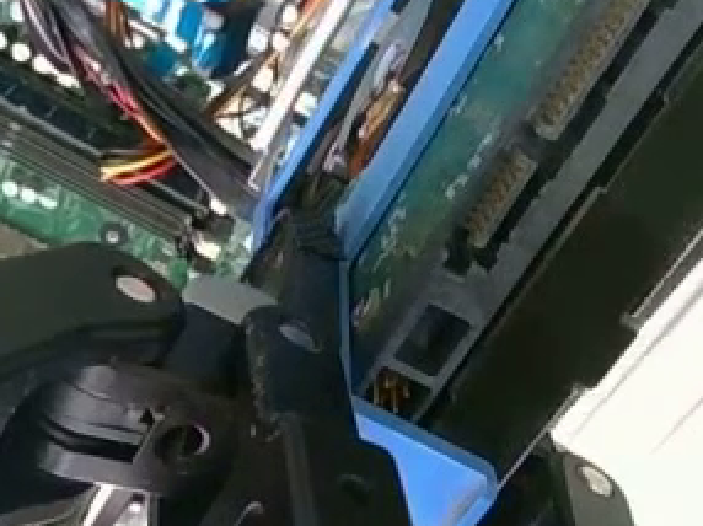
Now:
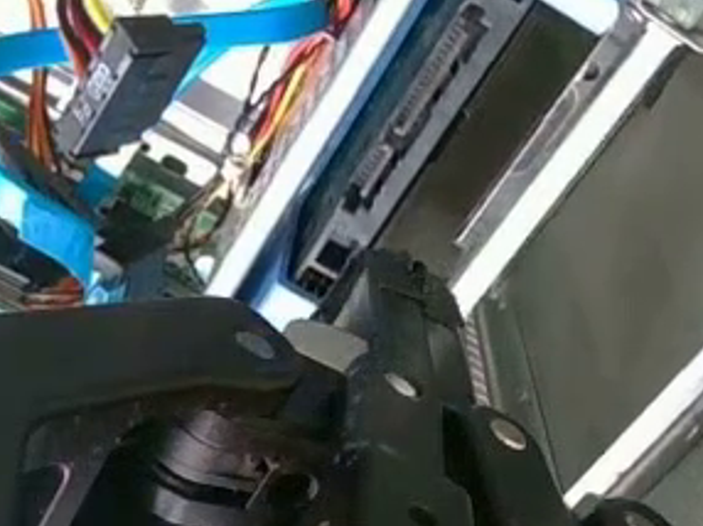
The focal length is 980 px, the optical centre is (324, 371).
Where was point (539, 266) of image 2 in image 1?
hidden
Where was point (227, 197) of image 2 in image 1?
[275, 67]
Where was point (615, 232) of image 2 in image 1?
hidden
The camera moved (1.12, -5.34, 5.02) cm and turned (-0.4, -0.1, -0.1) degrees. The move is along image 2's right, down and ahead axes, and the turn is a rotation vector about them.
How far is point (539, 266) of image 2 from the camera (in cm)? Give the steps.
Match in image 1: hidden, so can't triangulate
Estimated depth ≈ 31.7 cm
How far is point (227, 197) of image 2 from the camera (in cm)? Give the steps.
Match in image 1: (275, 67)
Lens distortion: small
Without the rotation = (275, 67) rotated by (0.4, 0.1, 0.1) degrees = (277, 59)
Shift in y = 59 − 197 = -138 px
Pixels from centre = 59 − 371 = -312 px
Depth = (focal length × move down − pixels from centre × move ahead) ÷ shift = (980 × (-5.34) − (-312) × 5.02) ÷ (-138) = (-5233.2 − (-1566.24)) ÷ (-138) = -3666.96 ÷ (-138) = 26.6 cm
